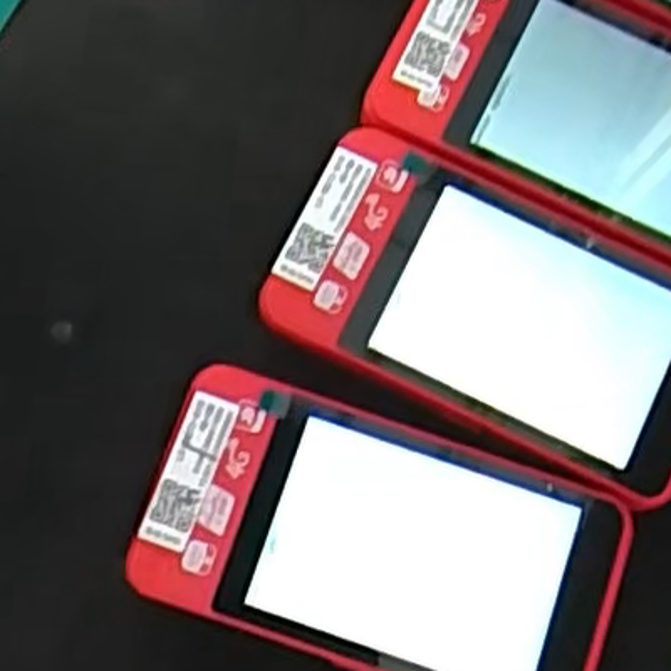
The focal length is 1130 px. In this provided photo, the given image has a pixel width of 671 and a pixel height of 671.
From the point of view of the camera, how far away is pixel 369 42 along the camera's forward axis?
0.323m

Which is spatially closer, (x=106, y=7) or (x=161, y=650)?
(x=161, y=650)

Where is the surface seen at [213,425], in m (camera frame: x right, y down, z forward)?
(-0.031, 0.023, 0.291)

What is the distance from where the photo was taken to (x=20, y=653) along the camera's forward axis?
0.298m

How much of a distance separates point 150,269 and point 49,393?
0.044 metres

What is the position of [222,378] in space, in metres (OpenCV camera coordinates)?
(-0.029, 0.011, 0.293)

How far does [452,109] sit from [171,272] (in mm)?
90

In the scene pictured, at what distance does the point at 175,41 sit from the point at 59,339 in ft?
0.311

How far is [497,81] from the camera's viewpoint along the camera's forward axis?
1.023 feet

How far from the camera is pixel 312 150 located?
1.038ft

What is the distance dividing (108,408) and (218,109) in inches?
3.62

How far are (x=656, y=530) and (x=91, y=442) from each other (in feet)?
0.511

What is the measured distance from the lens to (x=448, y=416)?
289 mm

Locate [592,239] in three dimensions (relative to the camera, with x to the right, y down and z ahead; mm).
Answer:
(68, -26, 297)

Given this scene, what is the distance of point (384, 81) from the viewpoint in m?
0.313

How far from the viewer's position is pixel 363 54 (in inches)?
12.69

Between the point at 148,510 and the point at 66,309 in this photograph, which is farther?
the point at 66,309

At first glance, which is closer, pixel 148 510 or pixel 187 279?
pixel 148 510

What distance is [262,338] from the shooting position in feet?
0.998

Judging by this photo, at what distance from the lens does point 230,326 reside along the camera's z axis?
1.014 feet
